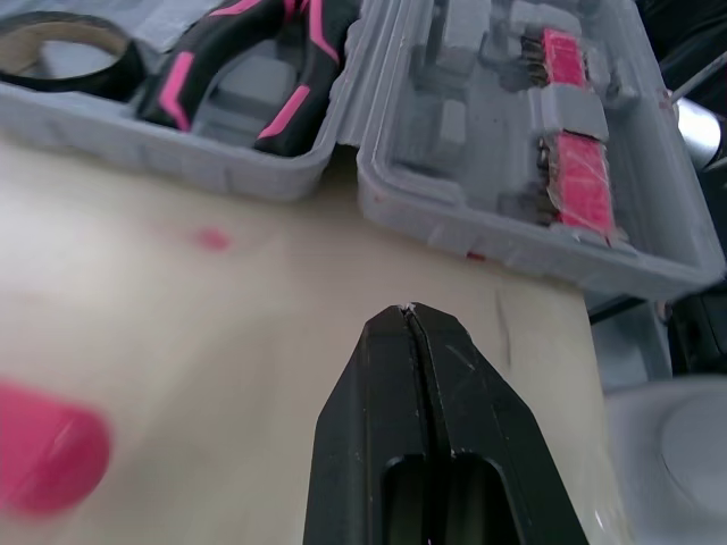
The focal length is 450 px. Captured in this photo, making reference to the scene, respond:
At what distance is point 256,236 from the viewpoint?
0.441 ft

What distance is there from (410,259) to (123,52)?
11.1 cm

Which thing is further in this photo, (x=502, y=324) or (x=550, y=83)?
(x=550, y=83)

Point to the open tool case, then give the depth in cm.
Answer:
(501,148), 16.5 cm

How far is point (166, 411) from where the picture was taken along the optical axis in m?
0.10

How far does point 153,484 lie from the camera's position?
0.10 metres

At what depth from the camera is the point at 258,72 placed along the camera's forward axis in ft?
0.51

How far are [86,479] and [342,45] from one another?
0.509ft

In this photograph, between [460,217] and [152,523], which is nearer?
[152,523]

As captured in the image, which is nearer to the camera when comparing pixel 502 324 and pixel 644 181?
pixel 502 324

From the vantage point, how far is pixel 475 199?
15.0 cm

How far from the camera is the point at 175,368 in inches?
4.37

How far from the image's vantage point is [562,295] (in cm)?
14.4

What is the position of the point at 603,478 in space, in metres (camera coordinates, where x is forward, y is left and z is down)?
(0.118, -0.064, 0.055)

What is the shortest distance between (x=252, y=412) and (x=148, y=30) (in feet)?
0.47

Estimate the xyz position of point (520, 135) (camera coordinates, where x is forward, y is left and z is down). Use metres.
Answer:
(0.167, -0.058, -0.051)

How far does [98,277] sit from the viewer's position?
0.12 m

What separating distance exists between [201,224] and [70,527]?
80mm
